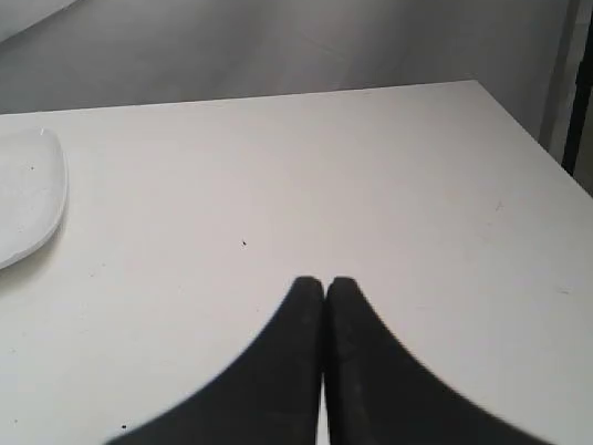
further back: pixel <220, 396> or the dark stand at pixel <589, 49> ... dark stand at pixel <589, 49>
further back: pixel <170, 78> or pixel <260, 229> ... pixel <170, 78>
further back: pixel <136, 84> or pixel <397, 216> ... pixel <136, 84>
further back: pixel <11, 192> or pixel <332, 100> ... pixel <332, 100>
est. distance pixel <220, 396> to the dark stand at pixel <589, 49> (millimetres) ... 989
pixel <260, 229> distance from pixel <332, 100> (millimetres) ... 269
